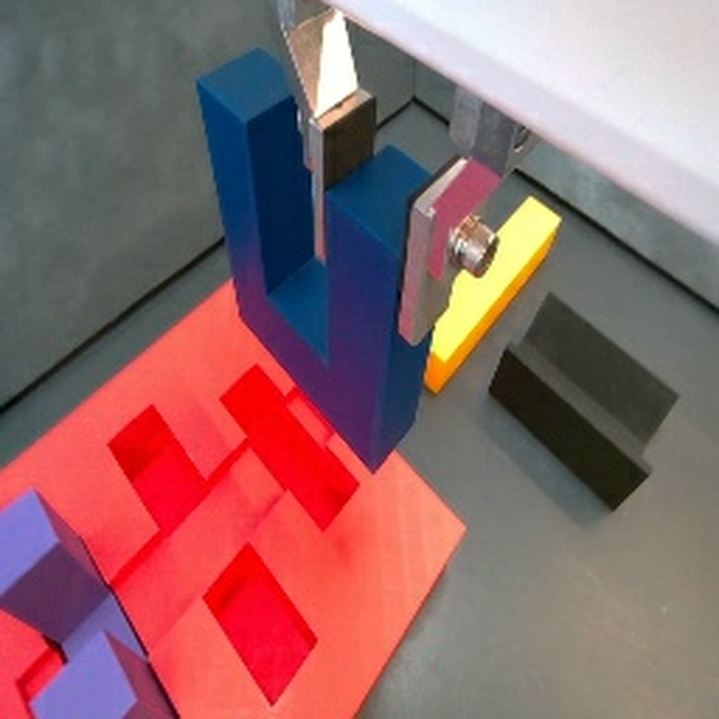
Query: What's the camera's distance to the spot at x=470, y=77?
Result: 7.6 centimeters
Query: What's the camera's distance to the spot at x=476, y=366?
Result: 40.1 centimeters
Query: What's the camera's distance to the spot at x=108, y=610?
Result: 25.1 centimeters
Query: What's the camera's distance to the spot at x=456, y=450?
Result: 36.1 centimeters
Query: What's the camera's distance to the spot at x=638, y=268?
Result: 47.4 centimeters
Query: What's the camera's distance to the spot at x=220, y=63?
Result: 44.2 centimeters
